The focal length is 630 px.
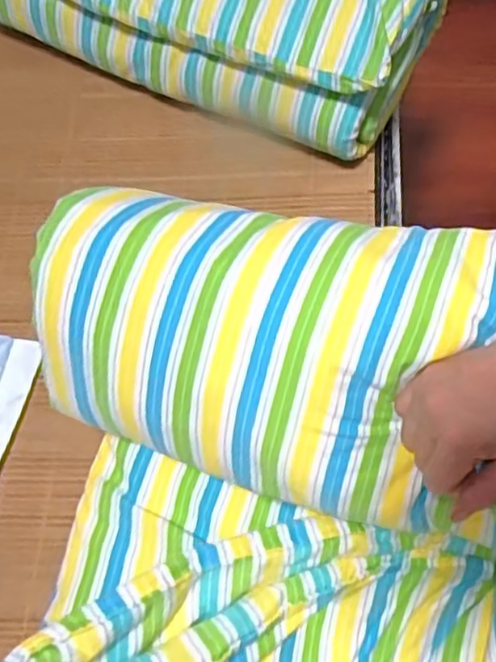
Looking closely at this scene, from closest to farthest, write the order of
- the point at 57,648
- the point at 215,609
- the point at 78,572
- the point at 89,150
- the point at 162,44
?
1. the point at 57,648
2. the point at 215,609
3. the point at 78,572
4. the point at 162,44
5. the point at 89,150

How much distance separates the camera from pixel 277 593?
1.570 feet

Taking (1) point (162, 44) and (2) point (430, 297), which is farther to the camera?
(1) point (162, 44)

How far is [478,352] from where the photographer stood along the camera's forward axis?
0.398 m

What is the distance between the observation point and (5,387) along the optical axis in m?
0.679

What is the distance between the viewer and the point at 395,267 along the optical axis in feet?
1.417

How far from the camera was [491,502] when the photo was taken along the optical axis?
375 mm

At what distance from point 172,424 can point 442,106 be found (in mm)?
973

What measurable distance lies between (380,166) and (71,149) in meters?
0.372

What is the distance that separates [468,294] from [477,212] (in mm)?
916

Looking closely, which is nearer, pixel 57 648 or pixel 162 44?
pixel 57 648

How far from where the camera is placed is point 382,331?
412 millimetres

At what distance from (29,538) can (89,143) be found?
17.78 inches

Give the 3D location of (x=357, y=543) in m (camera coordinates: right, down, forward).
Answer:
(0.089, 0.170, 0.496)

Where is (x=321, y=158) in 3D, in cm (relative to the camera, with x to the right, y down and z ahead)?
(8.7, -19.7, 71.9)

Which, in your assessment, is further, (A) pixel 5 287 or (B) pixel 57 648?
(A) pixel 5 287

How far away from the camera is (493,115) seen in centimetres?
118.6

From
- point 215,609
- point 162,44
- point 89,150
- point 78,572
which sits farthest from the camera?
point 89,150

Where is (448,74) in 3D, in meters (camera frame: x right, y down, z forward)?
(0.391, -0.495, 1.176)

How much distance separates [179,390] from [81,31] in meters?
0.493

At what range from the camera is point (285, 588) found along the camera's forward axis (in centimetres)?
48.3

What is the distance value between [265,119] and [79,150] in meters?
0.240

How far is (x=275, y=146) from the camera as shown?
74.1 cm
